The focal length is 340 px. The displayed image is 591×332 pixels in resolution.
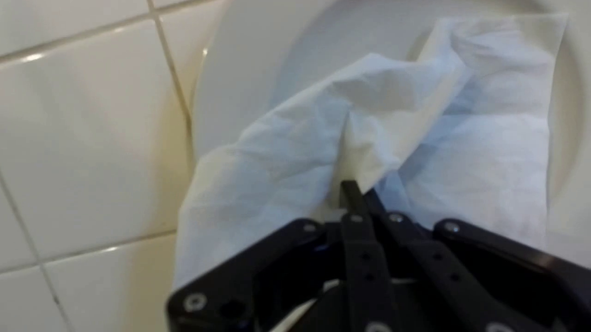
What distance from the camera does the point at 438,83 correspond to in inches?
6.28

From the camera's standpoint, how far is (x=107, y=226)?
19.4 cm

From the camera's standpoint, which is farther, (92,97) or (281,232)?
(92,97)

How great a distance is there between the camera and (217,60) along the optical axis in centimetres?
15.5

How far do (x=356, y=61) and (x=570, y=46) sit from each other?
0.10m

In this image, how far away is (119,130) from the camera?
0.591 feet

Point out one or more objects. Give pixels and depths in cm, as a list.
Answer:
- counter (83, 143): 18.2 cm
- plate (244, 88): 16.0 cm
- tissue (281, 162): 16.9 cm

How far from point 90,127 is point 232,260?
0.13 meters

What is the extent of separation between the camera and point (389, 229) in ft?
0.40

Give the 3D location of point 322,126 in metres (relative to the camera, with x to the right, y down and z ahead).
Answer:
(0.012, -0.020, 0.164)

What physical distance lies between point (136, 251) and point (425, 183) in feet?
0.54

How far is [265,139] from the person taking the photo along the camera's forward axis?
0.534 ft

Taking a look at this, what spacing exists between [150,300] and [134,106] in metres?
0.12

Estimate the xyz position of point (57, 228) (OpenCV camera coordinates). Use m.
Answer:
(-0.137, 0.035, 0.194)

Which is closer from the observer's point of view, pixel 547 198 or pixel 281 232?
pixel 281 232

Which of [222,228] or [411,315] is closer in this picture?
[411,315]

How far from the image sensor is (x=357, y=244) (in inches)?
4.06

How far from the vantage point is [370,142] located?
16.1 centimetres
